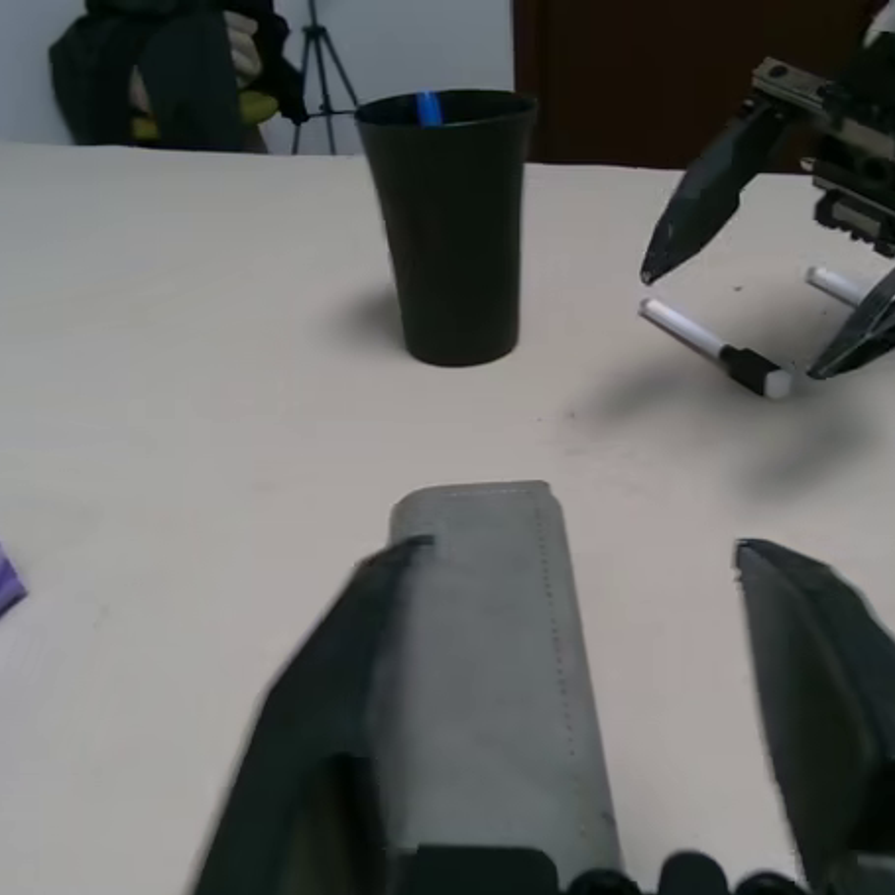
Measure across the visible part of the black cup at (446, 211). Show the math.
True span ≈ 13.3 cm
Endpoints: (446, 93), (446, 364)
Span in the image = 364 - 93 = 271 px
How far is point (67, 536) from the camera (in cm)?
29.0
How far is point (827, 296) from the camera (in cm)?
43.4
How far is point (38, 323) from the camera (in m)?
0.454
